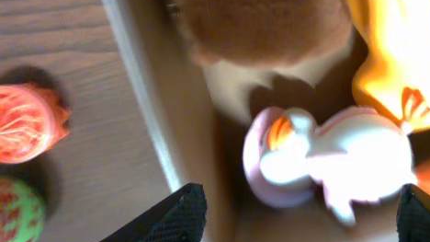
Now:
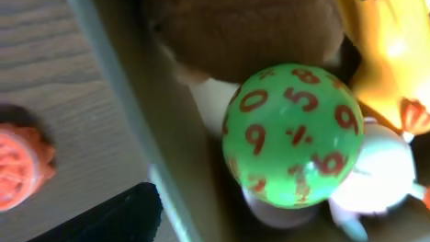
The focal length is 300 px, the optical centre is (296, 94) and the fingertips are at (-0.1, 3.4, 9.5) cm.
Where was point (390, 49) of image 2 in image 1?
[395, 41]
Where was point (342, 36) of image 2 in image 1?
[350, 28]
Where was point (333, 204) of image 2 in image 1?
[326, 189]
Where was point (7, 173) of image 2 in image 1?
[26, 128]
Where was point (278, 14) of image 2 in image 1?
[287, 8]
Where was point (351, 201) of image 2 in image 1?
[342, 187]
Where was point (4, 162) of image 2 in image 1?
[23, 118]
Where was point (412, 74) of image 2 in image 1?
[416, 67]
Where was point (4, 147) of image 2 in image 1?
[24, 105]
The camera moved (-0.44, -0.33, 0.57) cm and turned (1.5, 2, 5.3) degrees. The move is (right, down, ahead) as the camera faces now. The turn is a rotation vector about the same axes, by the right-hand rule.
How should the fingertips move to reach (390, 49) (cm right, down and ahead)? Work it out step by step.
Same point in image 1: (395, 41)
Lens distortion: small
Corrected for the turn = (395, 41) rotated by (-1.5, -2, -5.3) degrees = (378, 41)
Parallax in x = 378 - 390 = -12 px
Pixels from centre = 378 - 296 = 82 px
Depth = (focal length * move right - pixels from centre * move ahead) / parallax = (300 * (-0.44) - 82 * 0.57) / (-12) = (-132 - 46.74) / (-12) = -178.74 / (-12) = 14.9 cm
Right of the camera = (x - centre x) * depth / focal length = (390 - 296) * 14.9 / 300 = 4.7 cm
Down from the camera = (y - centre y) * depth / focal length = (49 - 94) * 14.9 / 300 = -2.2 cm
From the fingertips = (right, down, depth) - fingertips = (4.7, -2.2, 14.9) - (-0.1, 3.4, 9.5) = (4.8, -5.6, 5.4) cm
Is that point where the fingertips would close? no
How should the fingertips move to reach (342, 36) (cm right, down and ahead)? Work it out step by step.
Same point in image 1: (350, 28)
Lens distortion: small
Corrected for the turn = (350, 28) rotated by (-1.5, -2, -5.3) degrees = (333, 32)
Parallax in x = 333 - 342 = -9 px, too small to triangulate
Depth: about 15.4 cm
Right of the camera = (x - centre x) * depth / focal length = (342 - 296) * 15.4 / 300 = 2.4 cm
Down from the camera = (y - centre y) * depth / focal length = (36 - 94) * 15.4 / 300 = -3.0 cm
From the fingertips = (right, down, depth) - fingertips = (2.4, -3.0, 15.4) - (-0.1, 3.4, 9.5) = (2.5, -6.4, 5.9) cm
Is that point where the fingertips would close? no
